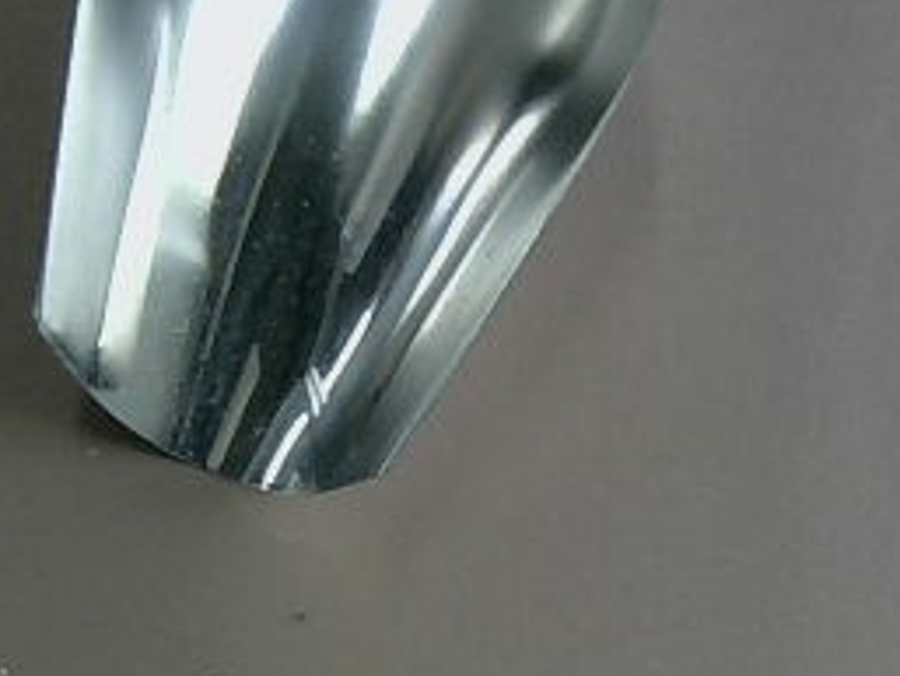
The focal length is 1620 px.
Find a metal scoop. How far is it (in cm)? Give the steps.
Location: (355, 82)
Endpoints: (69, 64), (600, 133)
Size in the image = √((600 - 69)² + (133 - 64)²) = 535 px
True size ≈ 9.2 cm
Distance = focal length × true size / size in the image = 1620 × 9.2 / 535 = 27.9 cm
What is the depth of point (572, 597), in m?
0.312
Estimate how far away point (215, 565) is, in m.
0.309
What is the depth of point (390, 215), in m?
0.286
